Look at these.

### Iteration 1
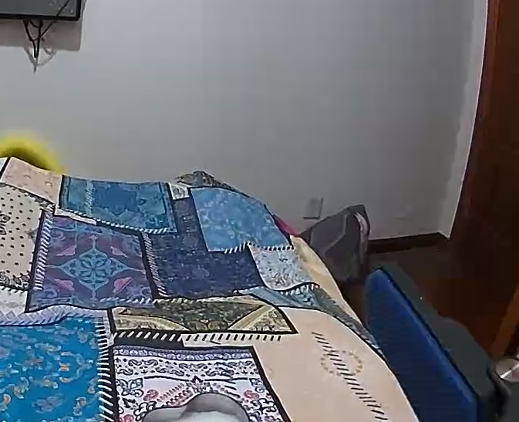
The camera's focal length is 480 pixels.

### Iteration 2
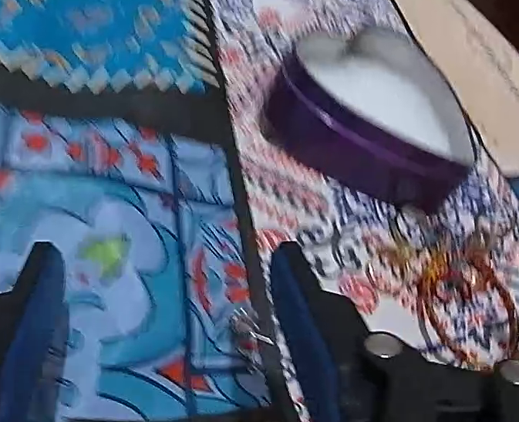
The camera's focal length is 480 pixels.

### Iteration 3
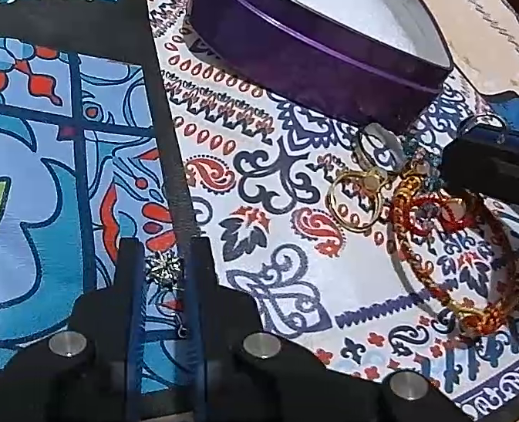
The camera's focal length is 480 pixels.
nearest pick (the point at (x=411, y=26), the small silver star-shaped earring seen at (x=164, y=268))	small silver star-shaped earring seen at (x=164, y=268)
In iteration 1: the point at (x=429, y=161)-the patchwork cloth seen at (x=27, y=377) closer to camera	patchwork cloth seen at (x=27, y=377)
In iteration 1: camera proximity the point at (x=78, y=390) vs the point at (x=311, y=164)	point at (x=78, y=390)
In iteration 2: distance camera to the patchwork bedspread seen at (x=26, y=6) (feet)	0.7
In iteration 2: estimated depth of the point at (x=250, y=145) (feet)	0.7
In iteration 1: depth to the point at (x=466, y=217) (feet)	7.5
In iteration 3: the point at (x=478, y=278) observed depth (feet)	0.5
